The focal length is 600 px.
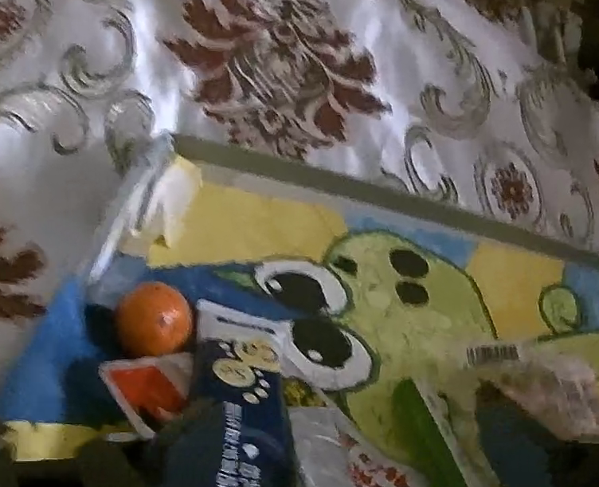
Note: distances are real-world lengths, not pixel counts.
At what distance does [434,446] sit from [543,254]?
0.209 meters

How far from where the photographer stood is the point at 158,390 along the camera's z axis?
225 mm

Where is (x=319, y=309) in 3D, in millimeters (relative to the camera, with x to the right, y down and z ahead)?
(10, 35, 315)

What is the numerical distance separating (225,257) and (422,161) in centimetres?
18.3

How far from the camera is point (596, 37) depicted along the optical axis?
2.215 ft

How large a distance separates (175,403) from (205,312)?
0.219ft

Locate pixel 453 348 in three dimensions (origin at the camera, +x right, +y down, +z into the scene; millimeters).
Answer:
(84, 58, 317)

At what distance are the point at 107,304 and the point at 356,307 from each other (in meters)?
0.137

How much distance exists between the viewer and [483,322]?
33.9 centimetres

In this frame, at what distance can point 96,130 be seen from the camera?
1.115ft

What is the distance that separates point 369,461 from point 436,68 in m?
0.351

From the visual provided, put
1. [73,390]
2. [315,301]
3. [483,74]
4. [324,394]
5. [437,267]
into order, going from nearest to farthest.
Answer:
[73,390]
[324,394]
[315,301]
[437,267]
[483,74]

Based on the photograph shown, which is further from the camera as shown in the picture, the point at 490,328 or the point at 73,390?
the point at 490,328

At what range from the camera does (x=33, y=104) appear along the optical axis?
0.323 metres

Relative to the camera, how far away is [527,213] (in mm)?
439

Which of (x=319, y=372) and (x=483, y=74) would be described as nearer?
(x=319, y=372)

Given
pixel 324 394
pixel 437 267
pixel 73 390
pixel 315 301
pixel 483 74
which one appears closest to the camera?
pixel 73 390

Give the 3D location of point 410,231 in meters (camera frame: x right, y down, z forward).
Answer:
(0.070, -0.008, 0.374)

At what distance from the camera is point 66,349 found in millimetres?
218

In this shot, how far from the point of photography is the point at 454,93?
0.471 m

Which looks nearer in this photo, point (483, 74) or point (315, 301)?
point (315, 301)

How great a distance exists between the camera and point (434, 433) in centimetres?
23.5

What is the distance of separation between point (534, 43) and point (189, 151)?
558mm
